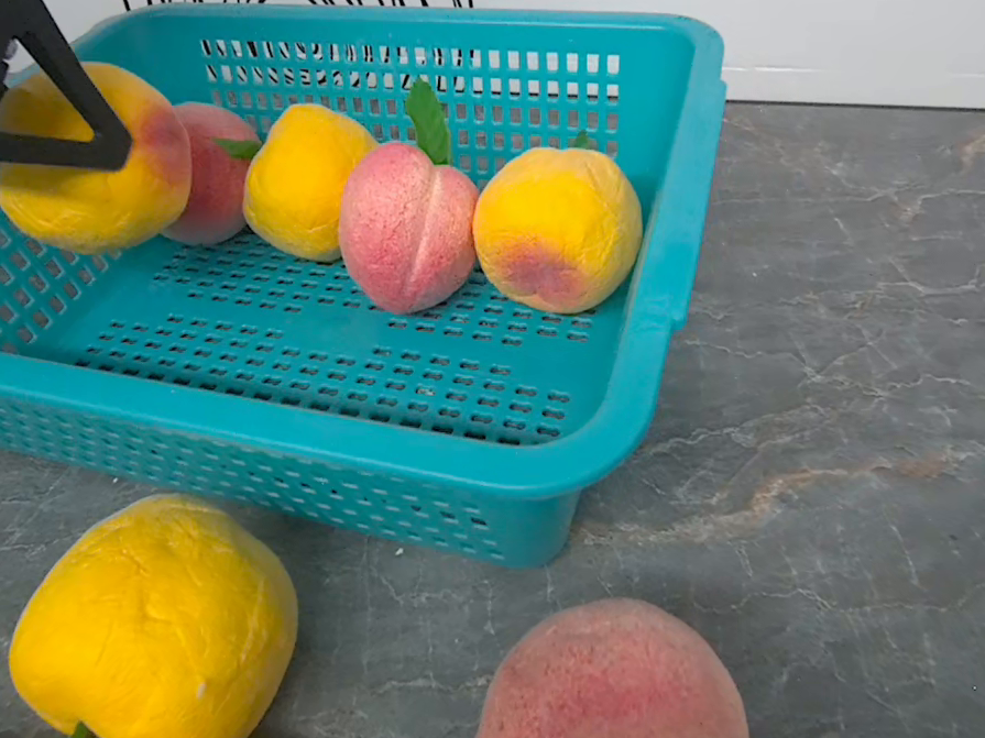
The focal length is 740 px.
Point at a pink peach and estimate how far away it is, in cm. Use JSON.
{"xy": [408, 200], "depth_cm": 33.3}
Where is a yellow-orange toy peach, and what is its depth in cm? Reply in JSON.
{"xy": [78, 210], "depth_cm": 31.7}
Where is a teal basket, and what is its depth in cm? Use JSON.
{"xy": [379, 430], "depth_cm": 19.4}
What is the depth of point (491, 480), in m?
0.179
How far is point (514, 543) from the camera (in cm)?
24.8
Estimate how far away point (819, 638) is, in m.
0.249
